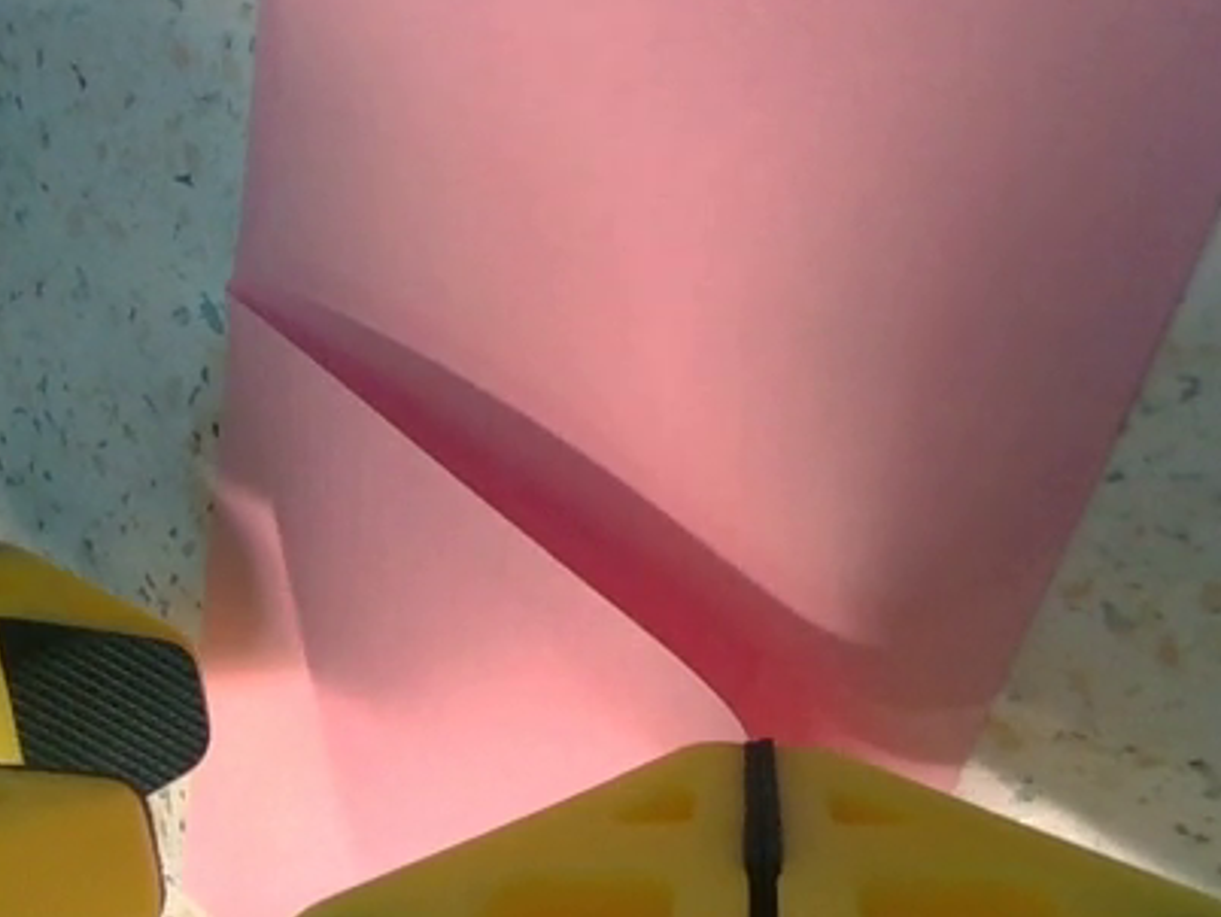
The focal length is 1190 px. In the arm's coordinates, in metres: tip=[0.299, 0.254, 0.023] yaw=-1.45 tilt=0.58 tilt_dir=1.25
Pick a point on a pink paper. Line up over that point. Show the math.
Pink paper: pixel (785, 16)
Where the gripper would land: (849, 719)
Error right in the picture ≈ -0.005 m
Error up in the picture ≈ 0.060 m
Picture right, in the arm's axes = (cos(yaw), sin(yaw)) = (cos(-1.45), sin(-1.45)) = (0.121, -0.993)
Picture up, in the arm's axes = (-sin(yaw), cos(yaw)) = (0.993, 0.121)
Move = error right × picture right + error up × picture up = -0.005 × (0.121, -0.993) + 0.060 × (0.993, 0.121) = (0.059, 0.012) m
New position = tip + move = (0.299, 0.254) + (0.059, 0.012) = (0.358, 0.266) m
Length of the move = √(0.059² + 0.012²) = 0.060 m
Lined up before the move (within 0.02 m)? 0.060 ≥ 0.02, so no
